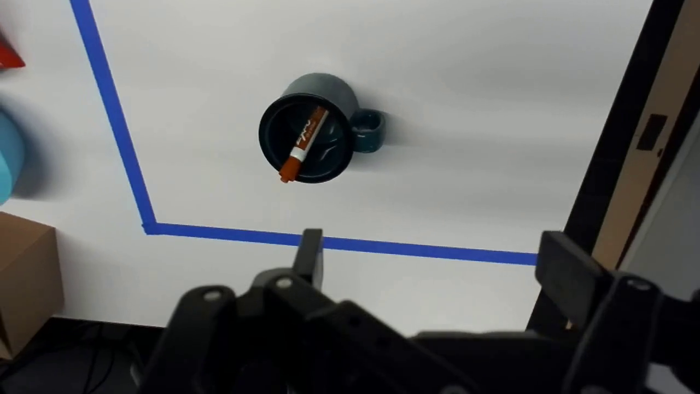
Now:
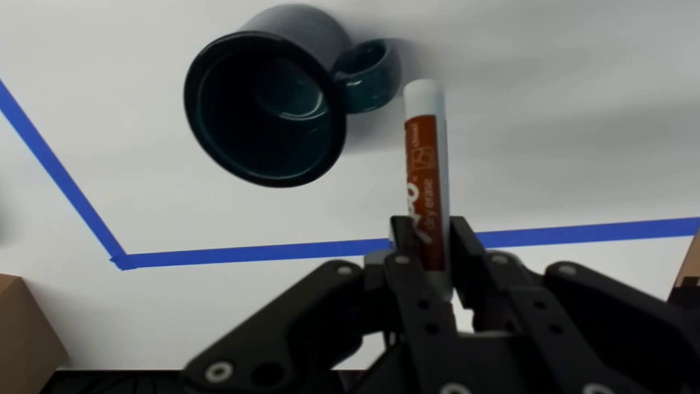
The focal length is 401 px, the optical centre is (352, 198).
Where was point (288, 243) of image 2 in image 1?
[284, 229]
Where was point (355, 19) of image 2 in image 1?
[363, 91]
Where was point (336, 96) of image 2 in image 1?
[349, 138]
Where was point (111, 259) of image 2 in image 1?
[142, 225]
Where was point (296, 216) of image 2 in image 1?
[296, 210]
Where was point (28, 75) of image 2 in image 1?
[134, 83]
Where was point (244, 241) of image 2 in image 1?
[252, 223]
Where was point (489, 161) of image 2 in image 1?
[430, 192]
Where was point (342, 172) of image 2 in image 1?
[335, 184]
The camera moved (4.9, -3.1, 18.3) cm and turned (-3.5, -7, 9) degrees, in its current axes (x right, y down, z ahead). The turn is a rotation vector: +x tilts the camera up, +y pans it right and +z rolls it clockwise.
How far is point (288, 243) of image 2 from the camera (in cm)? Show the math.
Same point in image 1: (284, 229)
Lens distortion: small
With the camera's turn undone = (284, 229) rotated by (3.5, 7, -9) degrees = (337, 211)
Disparity in x = 337 - 288 = 49 px
Pixels from centre = 337 - 352 = -15 px
Depth = (focal length * move right - pixels from centre * move ahead) / disparity = (401 * 4.9 - (-15) * 18.3) / 49 = (1964.9 - (-274.5)) / 49 = 2239.4 / 49 = 45.7 cm
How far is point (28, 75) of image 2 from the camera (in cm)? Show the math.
Same point in image 1: (134, 83)
Lens distortion: small
With the camera's turn undone = (134, 83) rotated by (3.5, 7, -9) degrees = (175, 94)
Disparity in x = 175 - 28 = 147 px
Pixels from centre = 175 - 352 = -177 px
Depth = (focal length * move right - pixels from centre * move ahead) / disparity = (401 * 4.9 - (-177) * 18.3) / 147 = (1964.9 - (-3239.1)) / 147 = 5204 / 147 = 35.4 cm
